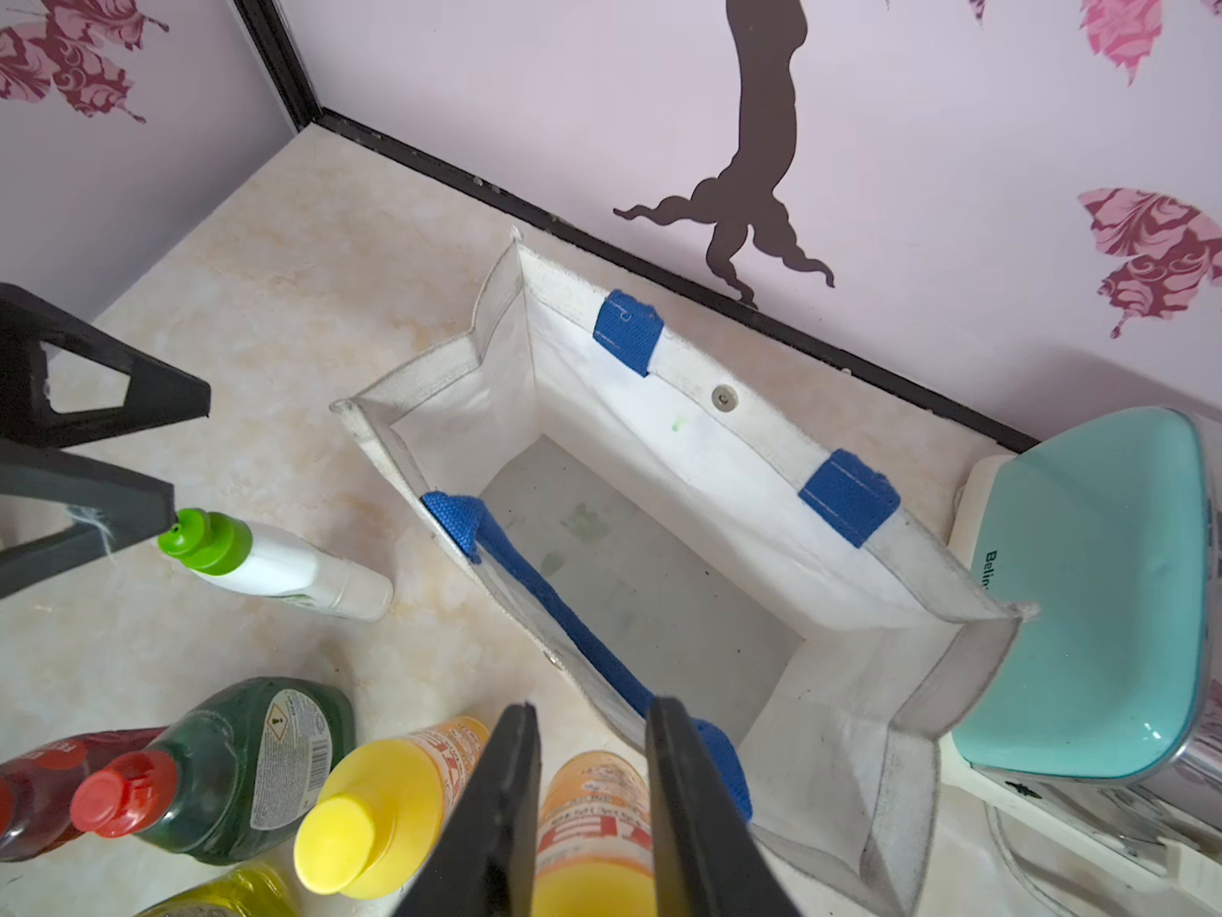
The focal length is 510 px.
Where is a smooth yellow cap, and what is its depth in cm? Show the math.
Location: (335, 835)
Endpoints: (297, 833), (370, 854)
Span in pixels = sqrt((370 - 297)^2 + (854 - 833)^2) = 76 px
Real span: about 2.7 cm
Distance = focal length * real span / span in pixels = 510 * 2.7 / 76 = 18.1 cm
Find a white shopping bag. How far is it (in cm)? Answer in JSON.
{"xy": [661, 578], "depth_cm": 46.0}
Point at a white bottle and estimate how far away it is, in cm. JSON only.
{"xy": [253, 558], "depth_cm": 29.7}
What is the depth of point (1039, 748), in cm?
31.7
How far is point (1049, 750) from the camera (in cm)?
31.1
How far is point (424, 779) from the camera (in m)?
0.230
